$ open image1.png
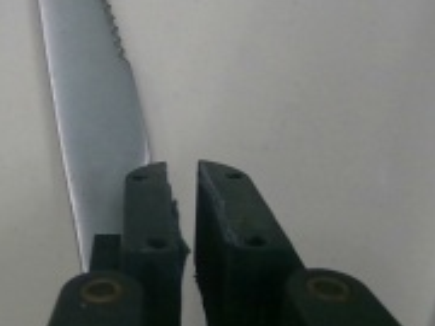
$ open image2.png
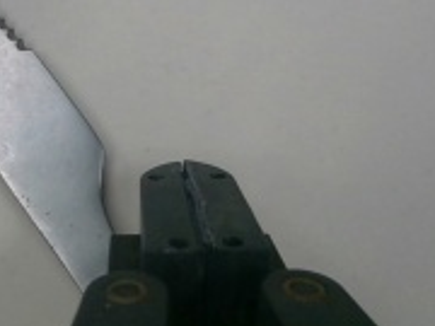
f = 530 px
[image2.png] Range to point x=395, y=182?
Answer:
Approximately 12.7 cm.
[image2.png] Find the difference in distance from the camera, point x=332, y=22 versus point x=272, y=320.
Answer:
Just about 6.0 cm.
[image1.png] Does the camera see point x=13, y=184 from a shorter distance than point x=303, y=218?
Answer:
yes
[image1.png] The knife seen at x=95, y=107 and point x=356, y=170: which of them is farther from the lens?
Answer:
Probably point x=356, y=170.
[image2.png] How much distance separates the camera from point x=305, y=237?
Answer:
Maybe 12.0 cm.
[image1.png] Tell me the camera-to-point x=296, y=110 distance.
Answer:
Somewhere near 14.6 cm.
